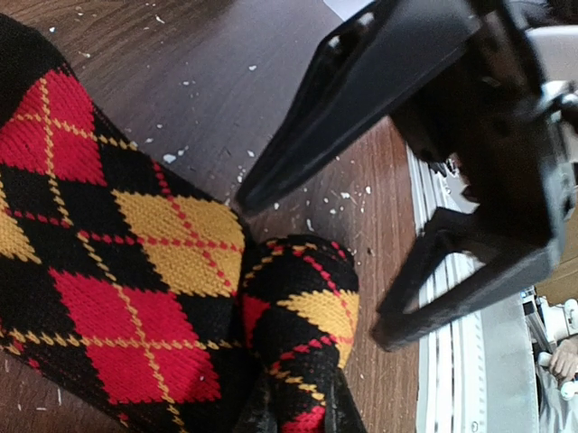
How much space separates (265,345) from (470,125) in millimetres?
95

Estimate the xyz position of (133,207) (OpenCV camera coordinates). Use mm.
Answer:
(-50, -5, 83)

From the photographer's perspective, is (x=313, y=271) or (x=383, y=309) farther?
(x=383, y=309)

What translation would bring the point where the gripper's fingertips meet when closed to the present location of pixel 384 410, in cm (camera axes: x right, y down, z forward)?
(4.5, 4.5, 4.1)

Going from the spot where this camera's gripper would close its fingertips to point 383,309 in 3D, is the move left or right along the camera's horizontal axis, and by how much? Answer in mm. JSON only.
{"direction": "right", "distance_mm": 35}

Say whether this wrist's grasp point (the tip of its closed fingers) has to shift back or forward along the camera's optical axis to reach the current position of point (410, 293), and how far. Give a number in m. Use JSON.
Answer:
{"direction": "forward", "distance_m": 0.025}

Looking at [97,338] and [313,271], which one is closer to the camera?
[97,338]

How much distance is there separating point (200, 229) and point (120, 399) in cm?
5.6

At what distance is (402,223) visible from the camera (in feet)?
0.760

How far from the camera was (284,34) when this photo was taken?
0.767 feet

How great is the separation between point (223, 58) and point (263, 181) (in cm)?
13.0

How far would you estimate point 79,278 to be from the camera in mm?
64

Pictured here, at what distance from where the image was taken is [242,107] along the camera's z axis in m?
0.154

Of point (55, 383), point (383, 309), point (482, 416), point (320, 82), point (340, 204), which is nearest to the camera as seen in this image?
point (55, 383)

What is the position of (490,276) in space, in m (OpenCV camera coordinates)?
(0.071, 0.019, 0.095)

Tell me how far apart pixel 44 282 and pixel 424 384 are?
8.04 inches

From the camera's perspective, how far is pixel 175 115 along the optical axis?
0.396 ft

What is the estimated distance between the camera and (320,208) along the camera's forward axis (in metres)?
0.165

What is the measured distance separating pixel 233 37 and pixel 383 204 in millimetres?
162

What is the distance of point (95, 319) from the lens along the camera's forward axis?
0.206 feet

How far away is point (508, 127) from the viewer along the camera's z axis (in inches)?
2.86

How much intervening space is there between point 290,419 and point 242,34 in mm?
224

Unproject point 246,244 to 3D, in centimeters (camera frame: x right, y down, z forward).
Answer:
(-1.7, 0.7, 10.1)

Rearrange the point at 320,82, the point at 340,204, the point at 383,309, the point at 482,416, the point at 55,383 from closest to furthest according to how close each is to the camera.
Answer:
the point at 55,383, the point at 320,82, the point at 383,309, the point at 340,204, the point at 482,416

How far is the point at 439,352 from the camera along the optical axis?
195mm

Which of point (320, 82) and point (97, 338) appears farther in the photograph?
point (320, 82)

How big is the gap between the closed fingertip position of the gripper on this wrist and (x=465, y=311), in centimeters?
6.4
